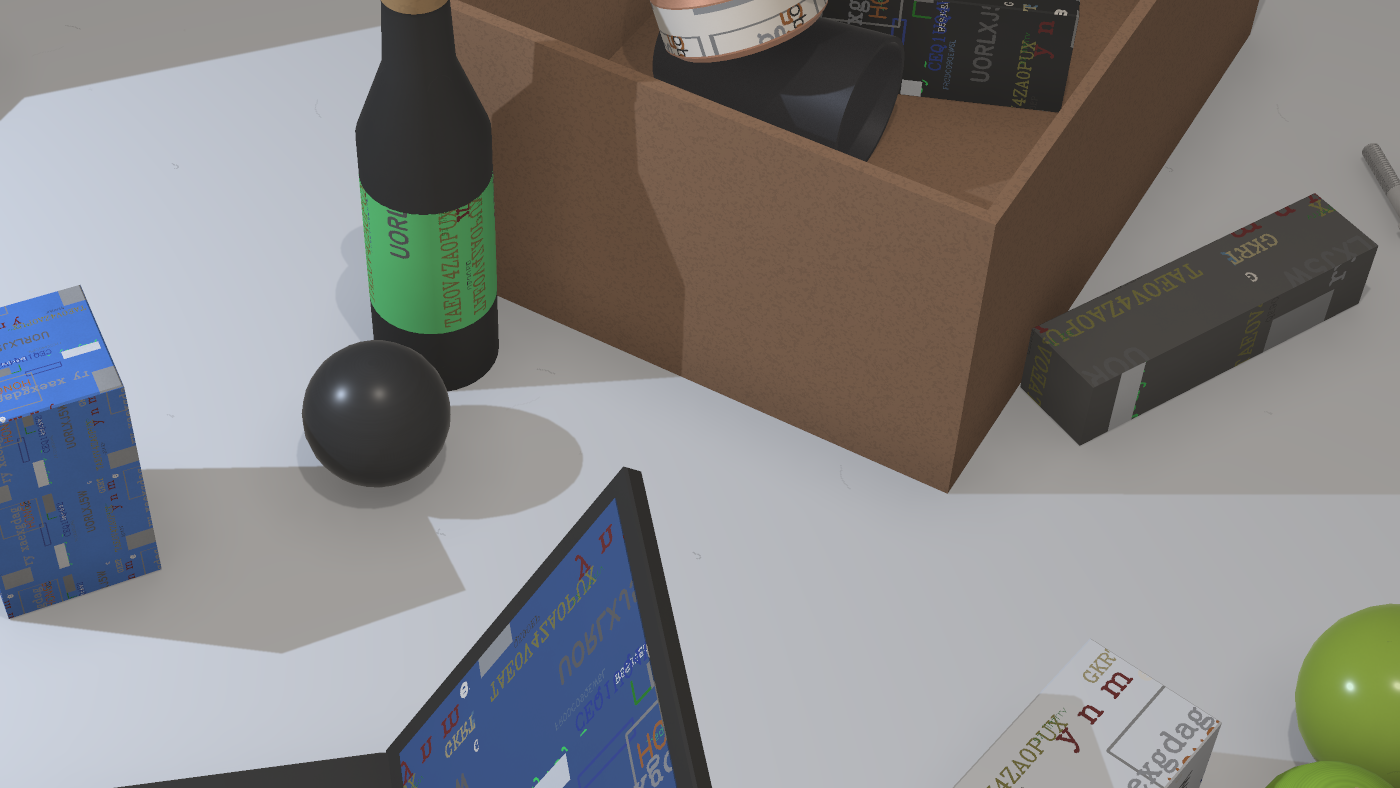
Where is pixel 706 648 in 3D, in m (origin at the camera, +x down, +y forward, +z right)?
(0.111, 1.023, 0.003)

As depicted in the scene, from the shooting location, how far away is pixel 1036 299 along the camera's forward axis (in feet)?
3.592

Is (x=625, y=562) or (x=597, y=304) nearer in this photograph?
(x=625, y=562)

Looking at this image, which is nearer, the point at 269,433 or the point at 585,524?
the point at 585,524

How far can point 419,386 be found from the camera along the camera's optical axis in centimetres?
104.2

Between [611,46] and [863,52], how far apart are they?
0.170 metres

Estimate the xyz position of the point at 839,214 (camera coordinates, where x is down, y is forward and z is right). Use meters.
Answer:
(-0.077, 1.007, 0.060)

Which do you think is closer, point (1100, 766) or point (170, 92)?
point (1100, 766)

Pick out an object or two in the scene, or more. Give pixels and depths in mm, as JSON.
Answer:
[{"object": "box", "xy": [1196, 317], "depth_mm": 1115}]

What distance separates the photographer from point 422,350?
1.099 m

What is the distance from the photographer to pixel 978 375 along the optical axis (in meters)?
1.048

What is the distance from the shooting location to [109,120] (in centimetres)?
124.4

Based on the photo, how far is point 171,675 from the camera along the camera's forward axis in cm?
100.2

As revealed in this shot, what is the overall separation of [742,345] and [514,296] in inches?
5.15

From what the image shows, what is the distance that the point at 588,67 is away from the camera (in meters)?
1.027

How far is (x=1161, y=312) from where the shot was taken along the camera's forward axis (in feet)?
3.661

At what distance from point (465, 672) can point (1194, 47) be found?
523 millimetres

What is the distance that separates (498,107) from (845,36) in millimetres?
207
